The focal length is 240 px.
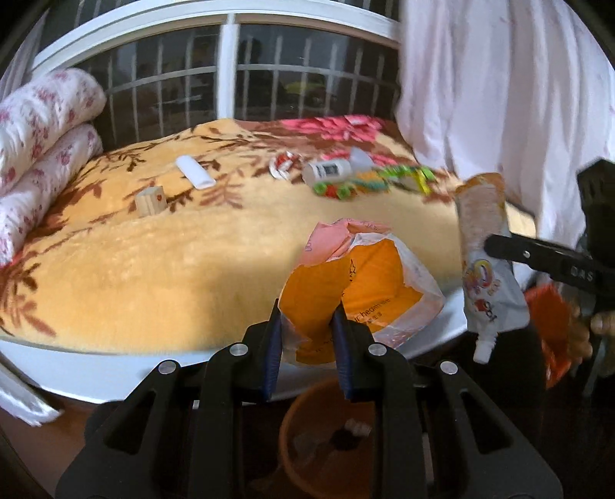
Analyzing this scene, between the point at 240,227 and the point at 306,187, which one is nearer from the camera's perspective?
the point at 240,227

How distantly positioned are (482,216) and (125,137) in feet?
3.544

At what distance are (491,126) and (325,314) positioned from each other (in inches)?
32.85

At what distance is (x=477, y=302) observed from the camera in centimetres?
17.3

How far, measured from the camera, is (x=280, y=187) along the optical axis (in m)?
0.399

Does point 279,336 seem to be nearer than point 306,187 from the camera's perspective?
Yes

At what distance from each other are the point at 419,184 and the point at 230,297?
0.381 meters

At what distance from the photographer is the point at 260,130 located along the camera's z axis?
0.664 metres

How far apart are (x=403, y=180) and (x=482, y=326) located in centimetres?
34.0

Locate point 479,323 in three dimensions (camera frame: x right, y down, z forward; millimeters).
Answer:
(161, 70, 175)

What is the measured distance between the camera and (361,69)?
761mm

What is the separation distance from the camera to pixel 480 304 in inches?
6.73

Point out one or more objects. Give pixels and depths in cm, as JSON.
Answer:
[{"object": "brown bin", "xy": [327, 441], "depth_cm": 43.0}, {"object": "torn orange bag", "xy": [358, 292], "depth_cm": 12.4}, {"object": "bed", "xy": [192, 269], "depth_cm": 20.3}]

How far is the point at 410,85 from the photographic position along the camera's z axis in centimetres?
55.1

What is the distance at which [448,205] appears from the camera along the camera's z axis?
359 mm

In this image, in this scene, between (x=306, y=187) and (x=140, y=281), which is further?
(x=306, y=187)

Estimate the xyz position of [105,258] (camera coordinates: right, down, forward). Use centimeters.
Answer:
(-22.4, 0.9, 18.9)

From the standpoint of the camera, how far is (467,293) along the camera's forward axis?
18.3cm
